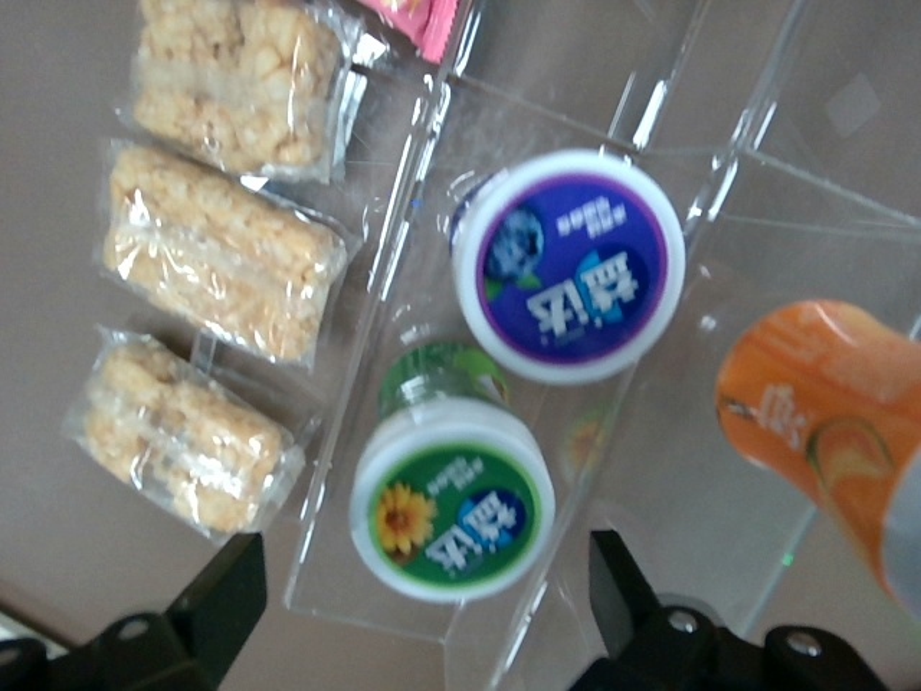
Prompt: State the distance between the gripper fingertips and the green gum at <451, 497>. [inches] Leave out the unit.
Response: 0.8

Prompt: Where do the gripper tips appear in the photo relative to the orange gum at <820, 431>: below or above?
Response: below

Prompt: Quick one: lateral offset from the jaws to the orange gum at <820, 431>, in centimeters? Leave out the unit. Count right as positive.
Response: +8.6

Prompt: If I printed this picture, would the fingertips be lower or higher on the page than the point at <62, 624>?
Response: higher

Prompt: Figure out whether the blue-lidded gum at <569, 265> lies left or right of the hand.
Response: right

